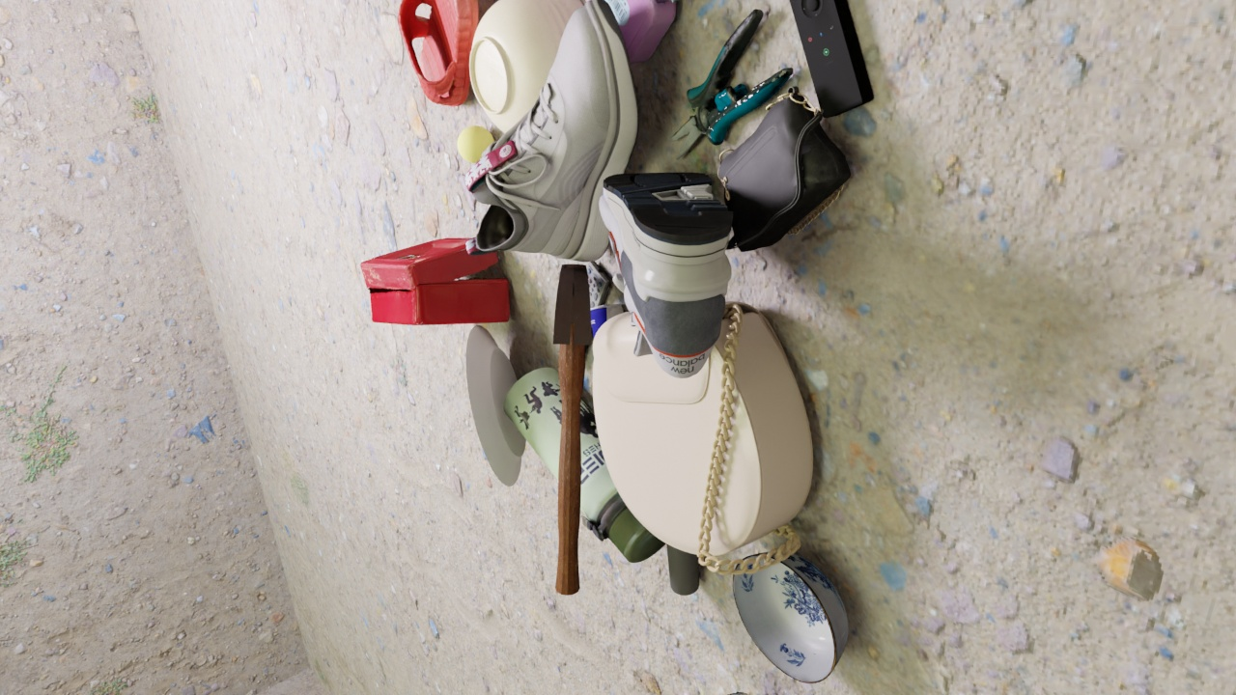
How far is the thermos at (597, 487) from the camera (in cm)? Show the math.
Opposite edges: (522, 376), (652, 556)
Actual size across the line of sight ≈ 23.3 cm
Apparent size = √((652 − 522)² + (556 − 376)²) = 222 px
Focal length ≈ 890 px
Distance from the camera = focal length × actual size ÷ apparent size = 890 × 23.3 ÷ 222 = 93.4 cm
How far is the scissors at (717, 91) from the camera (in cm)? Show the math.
Opposite edges: (763, 11), (681, 156)
Actual size across the line of sight ≈ 12.3 cm
Apparent size = √((763 − 681)² + (156 − 11)²) = 167 px
Distance from the camera = focal length × actual size ÷ apparent size = 890 × 12.3 ÷ 167 = 65.6 cm
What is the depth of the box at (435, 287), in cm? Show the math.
Opposite edges: (365, 284), (507, 280)
Actual size across the line of sight ≈ 17.0 cm
Apparent size = √((507 − 365)² + (284 − 280)²) = 142 px
Distance from the camera = focal length × actual size ÷ apparent size = 890 × 17.0 ÷ 142 = 106.5 cm
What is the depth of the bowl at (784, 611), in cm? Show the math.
Opposite edges: (778, 563), (818, 682)
Actual size across the line of sight ≈ 10.6 cm
Apparent size = √((818 − 778)² + (682 − 563)²) = 126 px
Distance from the camera = focal length × actual size ÷ apparent size = 890 × 10.6 ÷ 126 = 74.9 cm
